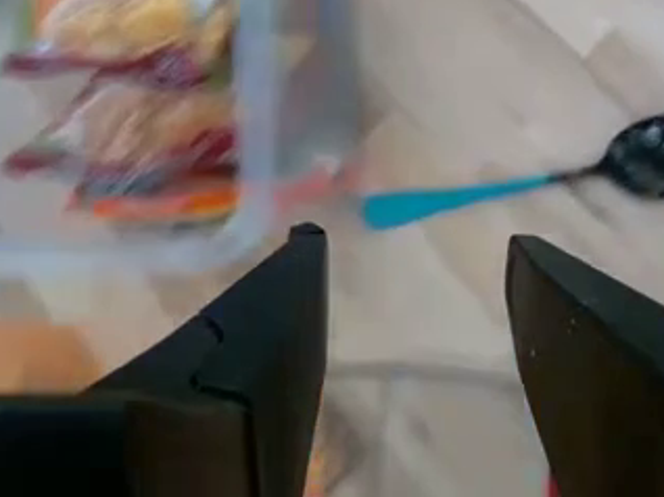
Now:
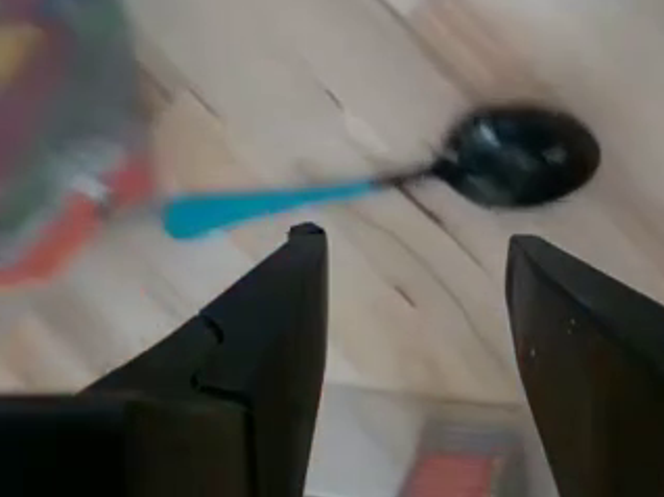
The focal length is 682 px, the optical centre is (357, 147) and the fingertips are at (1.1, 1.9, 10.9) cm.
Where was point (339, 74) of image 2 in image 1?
[526, 98]
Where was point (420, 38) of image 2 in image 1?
[594, 73]
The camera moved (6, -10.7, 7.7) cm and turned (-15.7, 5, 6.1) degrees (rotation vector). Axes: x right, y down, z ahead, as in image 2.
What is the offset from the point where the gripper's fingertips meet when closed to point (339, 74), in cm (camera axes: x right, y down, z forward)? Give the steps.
In image 1: (526, 98)
Lens distortion: small
Corrected for the turn = (526, 98) rotated by (15.7, -5, -6.1) degrees = (456, -112)
Parallax in y = -112 - 74 = -186 px
Pixels from centre = -112 - 147 = -259 px
Depth = (focal length * move down - pixels from centre * move ahead) / parallax = (682 * (-10.7) - (-259) * 7.7) / (-186) = (-7297.4 - (-1994.3)) / (-186) = -5303.1 / (-186) = 28.5 cm
Right of the camera = (x - centre x) * depth / focal length = (339 - 357) * 28.5 / 682 = -0.8 cm
Down from the camera = (y - centre y) * depth / focal length = (74 - 147) * 28.5 / 682 = -3.1 cm
From the fingertips = (right, down, depth) - fingertips = (-0.8, -3.1, 28.5) - (1.1, 1.9, 10.9) = (-1.9, -5.0, 17.6) cm
Is that point where the fingertips would close? no
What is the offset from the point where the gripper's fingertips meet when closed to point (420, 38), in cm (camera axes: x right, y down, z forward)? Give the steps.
In image 1: (594, 73)
Lens distortion: small
Corrected for the turn = (594, 73) rotated by (15.7, -5, -6.1) degrees = (524, -146)
Parallax in y = -146 - 38 = -184 px
Pixels from centre = -146 - 147 = -293 px
Depth = (focal length * move down - pixels from centre * move ahead) / parallax = (682 * (-10.7) - (-293) * 7.7) / (-184) = (-7297.4 - (-2256.1)) / (-184) = -5041.3 / (-184) = 27.4 cm
Right of the camera = (x - centre x) * depth / focal length = (420 - 357) * 27.4 / 682 = 2.5 cm
Down from the camera = (y - centre y) * depth / focal length = (38 - 147) * 27.4 / 682 = -4.4 cm
From the fingertips = (right, down, depth) - fingertips = (2.5, -4.4, 27.4) - (1.1, 1.9, 10.9) = (1.4, -6.3, 16.5) cm
Is that point where the fingertips would close? no
